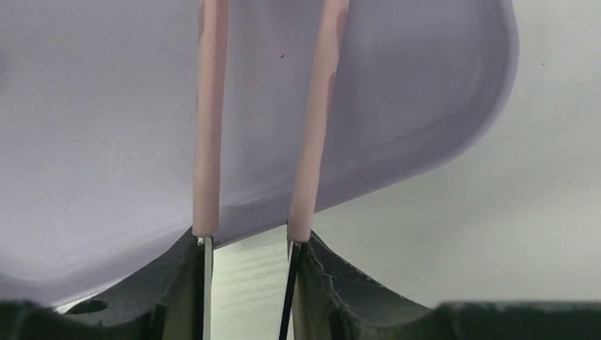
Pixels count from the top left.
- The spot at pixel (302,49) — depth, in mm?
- 147mm.
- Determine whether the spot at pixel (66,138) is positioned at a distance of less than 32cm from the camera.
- Yes.
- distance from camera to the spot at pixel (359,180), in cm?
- 16.5cm.
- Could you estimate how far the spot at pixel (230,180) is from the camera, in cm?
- 16.2cm.
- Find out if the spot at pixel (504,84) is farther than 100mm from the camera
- Yes.
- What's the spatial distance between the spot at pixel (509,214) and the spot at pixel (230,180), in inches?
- 4.3in.
